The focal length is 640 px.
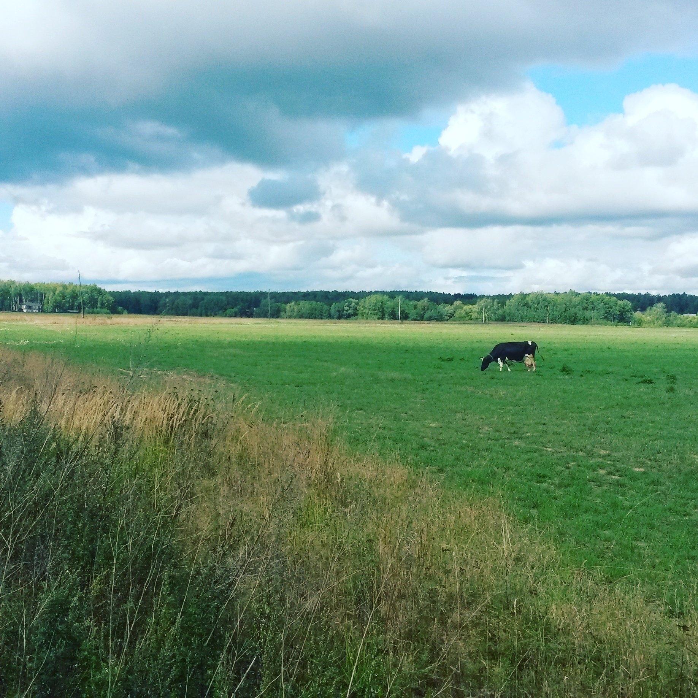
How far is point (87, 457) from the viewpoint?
241 inches

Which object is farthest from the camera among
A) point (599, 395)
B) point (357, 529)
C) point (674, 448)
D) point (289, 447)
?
point (599, 395)

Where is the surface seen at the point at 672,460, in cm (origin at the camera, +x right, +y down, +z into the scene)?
(617, 213, 1218)

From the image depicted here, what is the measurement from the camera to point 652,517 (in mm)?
8664

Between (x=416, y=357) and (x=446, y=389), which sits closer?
(x=446, y=389)

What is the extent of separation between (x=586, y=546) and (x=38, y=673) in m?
6.00

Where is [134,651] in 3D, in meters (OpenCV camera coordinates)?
(-1.20, 1.70, 3.59)

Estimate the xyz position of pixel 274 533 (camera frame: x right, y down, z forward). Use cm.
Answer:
(-62, 153, 530)

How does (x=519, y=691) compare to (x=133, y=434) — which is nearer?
(x=519, y=691)

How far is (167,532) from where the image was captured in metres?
5.09

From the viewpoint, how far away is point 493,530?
683 cm

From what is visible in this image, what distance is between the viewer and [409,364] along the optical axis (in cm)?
3238

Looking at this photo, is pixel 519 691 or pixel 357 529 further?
pixel 357 529

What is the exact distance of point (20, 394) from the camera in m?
10.9

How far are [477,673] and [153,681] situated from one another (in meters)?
2.15

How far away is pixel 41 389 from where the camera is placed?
9766 mm

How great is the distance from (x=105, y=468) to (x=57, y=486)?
16.5 inches

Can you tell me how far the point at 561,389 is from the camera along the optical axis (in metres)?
23.4

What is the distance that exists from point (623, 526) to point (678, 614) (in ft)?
8.86

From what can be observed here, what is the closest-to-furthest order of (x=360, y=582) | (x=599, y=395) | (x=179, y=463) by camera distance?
(x=360, y=582) → (x=179, y=463) → (x=599, y=395)

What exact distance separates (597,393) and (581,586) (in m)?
17.8

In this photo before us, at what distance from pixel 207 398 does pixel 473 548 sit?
6.50m

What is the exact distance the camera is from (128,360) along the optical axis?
28.0 metres
